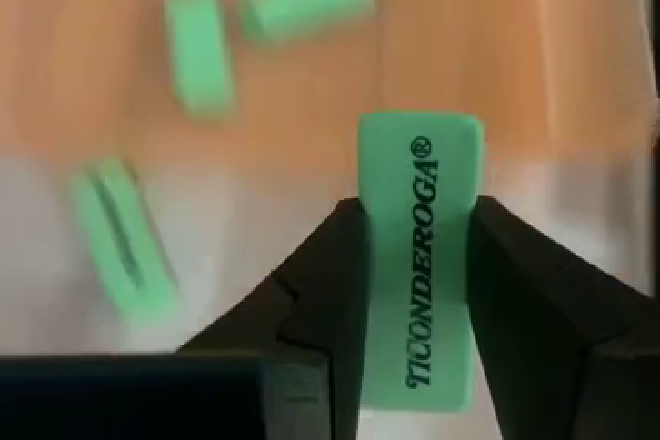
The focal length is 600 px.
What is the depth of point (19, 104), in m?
0.24
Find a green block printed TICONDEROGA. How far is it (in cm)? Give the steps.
Location: (417, 200)
Edges: (421, 113), (421, 410)
Size in pixels = 410 − 113 = 297 px
Real size ≈ 5.4 cm
Depth = focal length × real size / size in pixels = 600 × 5.4 / 297 = 10.9 cm
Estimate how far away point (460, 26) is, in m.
0.28
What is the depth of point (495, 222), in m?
0.10
